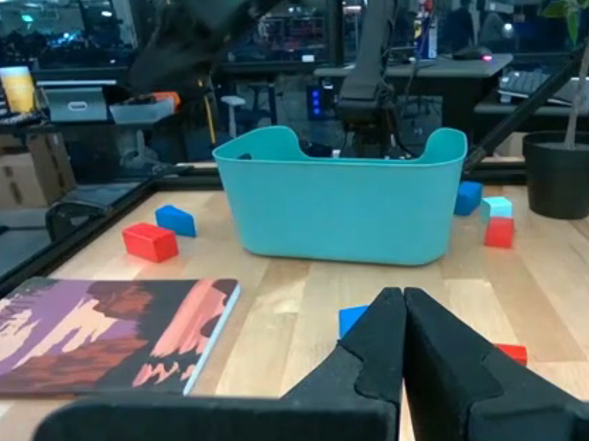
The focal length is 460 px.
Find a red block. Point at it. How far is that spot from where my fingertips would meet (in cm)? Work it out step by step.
Where the fingertips would meet: pixel (402, 308), depth ≈ 11.0 cm
Red block: pixel (150, 240), depth ≈ 53.0 cm
Ahead = object depth - fingertip depth = 53.0 - 11.0 = 42.0 cm
Right of the fingertips ≈ -25.4 cm
Down from the fingertips ≈ -0.5 cm
Distance = √(ahead² + right² + down²) = √(42.0² + (-25.4)² + (-0.5)²) = 49.1 cm
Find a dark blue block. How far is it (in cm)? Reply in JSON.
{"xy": [471, 188], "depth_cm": 65.7}
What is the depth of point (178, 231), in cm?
60.3
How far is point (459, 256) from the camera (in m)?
0.54
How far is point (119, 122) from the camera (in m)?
1.91
